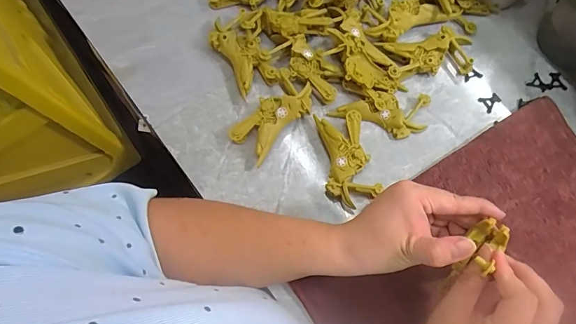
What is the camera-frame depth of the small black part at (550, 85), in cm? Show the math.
Opposite edges: (526, 85), (565, 85)
Real size across the line of sight ≈ 4.5 cm
Size in the image = 565 − 526 = 39 px
Focal length ≈ 400 px
Distance from the camera = focal length × real size / size in the image = 400 × 4.5 / 39 = 46.2 cm
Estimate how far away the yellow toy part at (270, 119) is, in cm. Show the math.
Opposite edges: (308, 83), (257, 166)
Real size across the line of sight ≈ 10.5 cm
Size in the image = √((308 − 257)² + (166 − 83)²) = 97 px
Distance from the camera = focal length × real size / size in the image = 400 × 10.5 / 97 = 43.3 cm
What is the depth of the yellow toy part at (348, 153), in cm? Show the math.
Opposite edges: (324, 118), (353, 210)
Real size across the line of sight ≈ 10.1 cm
Size in the image = √((353 − 324)² + (210 − 118)²) = 96 px
Distance from the camera = focal length × real size / size in the image = 400 × 10.1 / 96 = 42.1 cm
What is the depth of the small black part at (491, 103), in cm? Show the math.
Opposite edges: (486, 110), (501, 99)
Real size across the line of sight ≈ 2.1 cm
Size in the image = √((501 − 486)² + (110 − 99)²) = 19 px
Distance from the camera = focal length × real size / size in the image = 400 × 2.1 / 19 = 44.2 cm
